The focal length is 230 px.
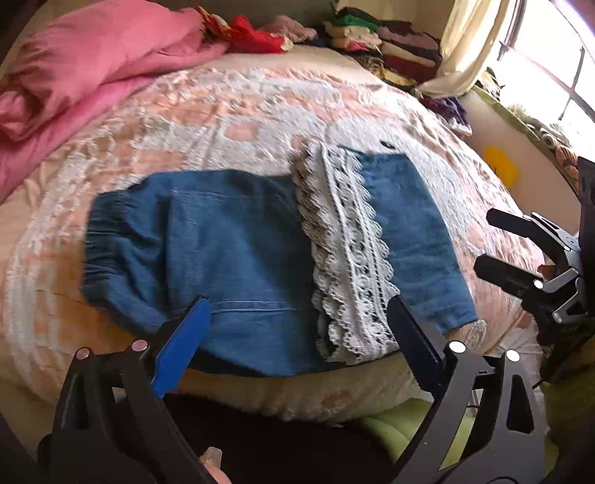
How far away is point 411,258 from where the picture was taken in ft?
0.67

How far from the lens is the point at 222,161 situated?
0.25 meters

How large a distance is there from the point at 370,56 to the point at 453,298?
5.712 feet

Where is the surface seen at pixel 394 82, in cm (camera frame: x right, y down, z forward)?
(74.2, -118.1, 135.0)

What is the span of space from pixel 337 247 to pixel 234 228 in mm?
82

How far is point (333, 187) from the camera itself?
19.8 centimetres

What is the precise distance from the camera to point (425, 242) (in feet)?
0.71

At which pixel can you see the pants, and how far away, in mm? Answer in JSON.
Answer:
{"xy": [238, 261], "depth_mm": 158}

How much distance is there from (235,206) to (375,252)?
12.5 centimetres

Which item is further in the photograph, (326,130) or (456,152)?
(456,152)

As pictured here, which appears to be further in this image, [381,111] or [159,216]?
[381,111]

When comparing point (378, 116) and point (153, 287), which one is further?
point (378, 116)

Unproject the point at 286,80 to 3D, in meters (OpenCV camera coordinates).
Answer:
(-0.028, -0.397, 0.483)

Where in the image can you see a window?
(550, 67)

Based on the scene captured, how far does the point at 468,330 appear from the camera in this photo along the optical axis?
0.638ft

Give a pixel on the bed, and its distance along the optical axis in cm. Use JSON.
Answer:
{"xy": [242, 112], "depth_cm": 32.3}

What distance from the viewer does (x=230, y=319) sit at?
0.436 ft

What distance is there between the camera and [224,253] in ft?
0.51

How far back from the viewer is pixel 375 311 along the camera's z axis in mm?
163

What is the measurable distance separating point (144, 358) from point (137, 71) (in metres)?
0.66
